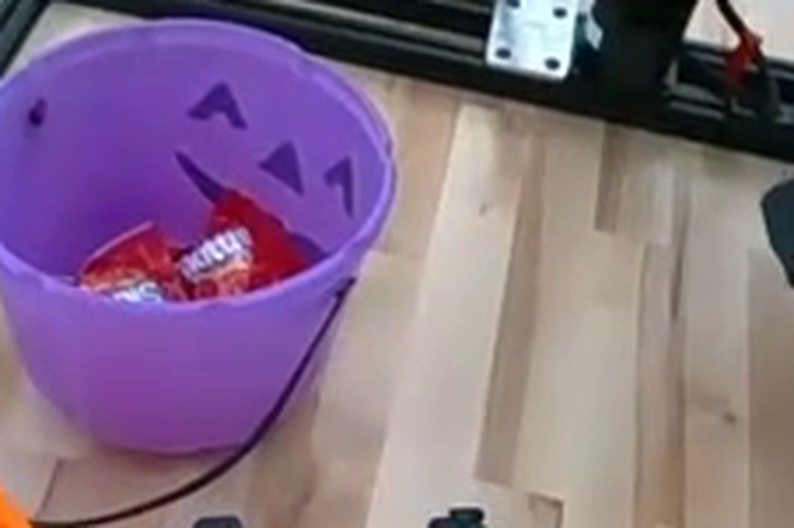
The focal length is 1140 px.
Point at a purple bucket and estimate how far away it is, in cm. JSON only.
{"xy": [162, 113], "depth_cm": 54.6}
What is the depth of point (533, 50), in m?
0.700
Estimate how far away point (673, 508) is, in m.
0.534
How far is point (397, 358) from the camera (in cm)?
57.8
